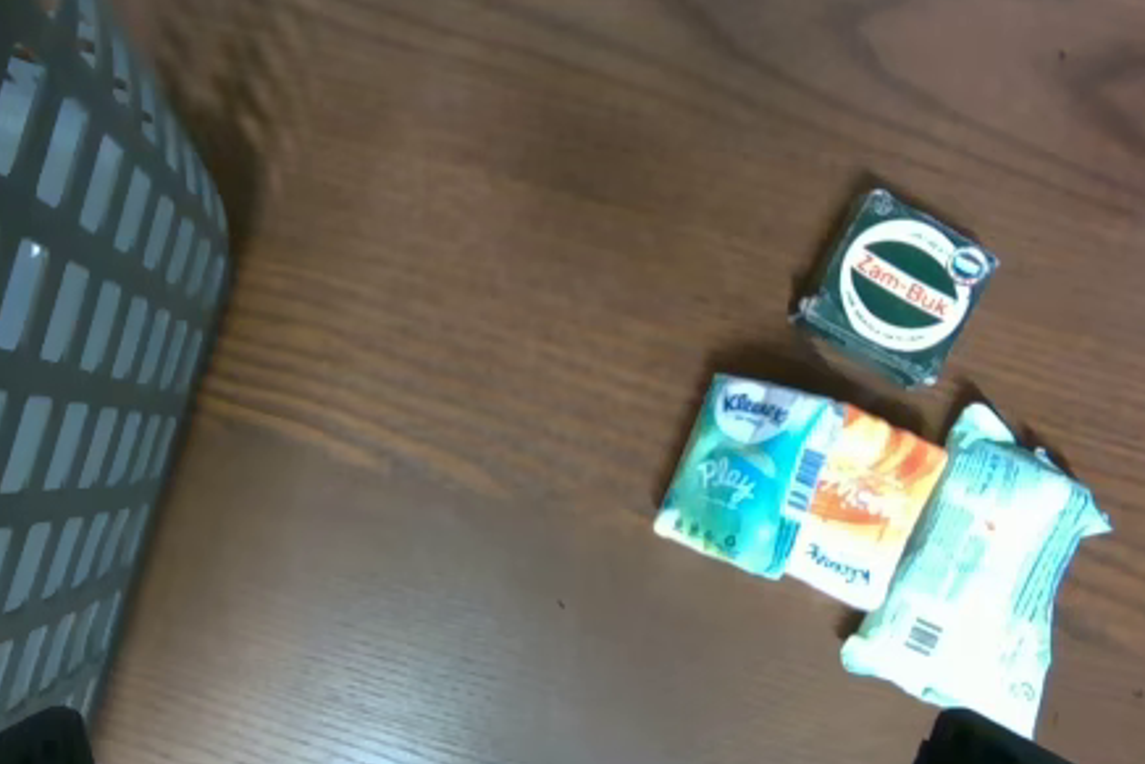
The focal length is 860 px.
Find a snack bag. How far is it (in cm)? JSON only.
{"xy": [954, 639], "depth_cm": 34.7}
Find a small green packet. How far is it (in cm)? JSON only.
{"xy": [907, 271], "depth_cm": 35.8}
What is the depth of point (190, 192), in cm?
30.3
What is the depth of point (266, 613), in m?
0.38
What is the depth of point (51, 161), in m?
0.21
